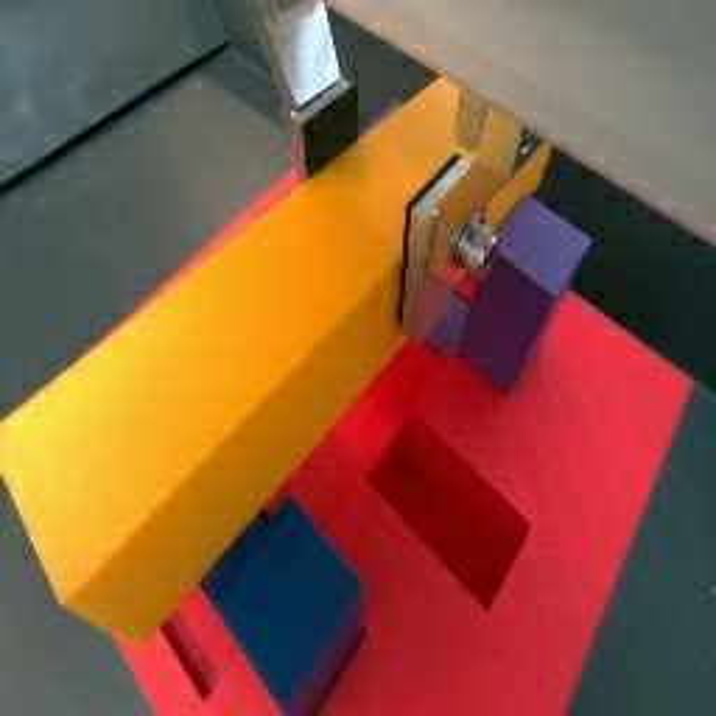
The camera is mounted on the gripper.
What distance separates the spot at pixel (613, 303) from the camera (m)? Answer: 0.285 m
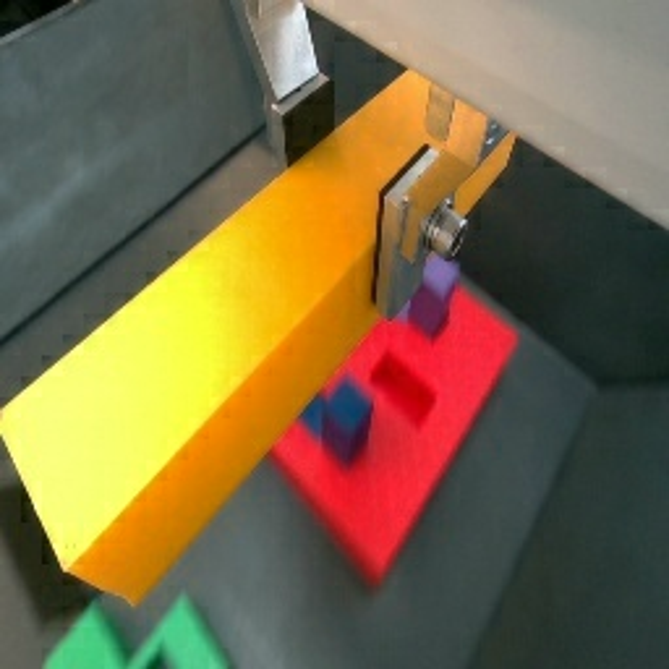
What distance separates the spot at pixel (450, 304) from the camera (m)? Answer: 0.433 m
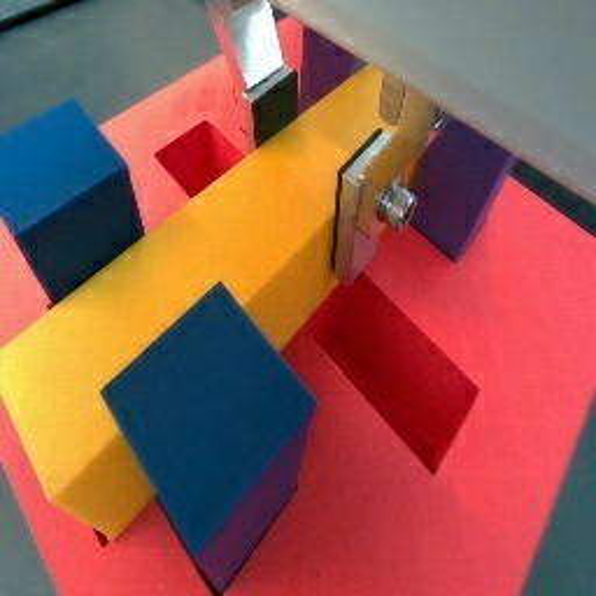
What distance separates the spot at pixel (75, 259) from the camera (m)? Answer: 0.100 m
